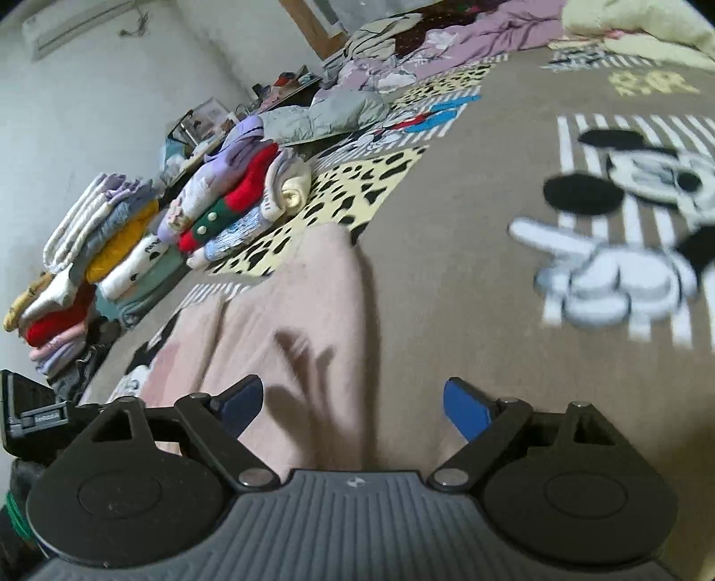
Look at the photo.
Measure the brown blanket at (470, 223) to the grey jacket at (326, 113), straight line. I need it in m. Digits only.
0.651
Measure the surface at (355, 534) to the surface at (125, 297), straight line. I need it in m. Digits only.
0.684
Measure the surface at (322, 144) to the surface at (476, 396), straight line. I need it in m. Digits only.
0.812
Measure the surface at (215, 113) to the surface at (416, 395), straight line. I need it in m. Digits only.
2.243
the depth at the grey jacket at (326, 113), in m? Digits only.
0.721
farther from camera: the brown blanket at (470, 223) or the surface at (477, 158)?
surface at (477, 158)
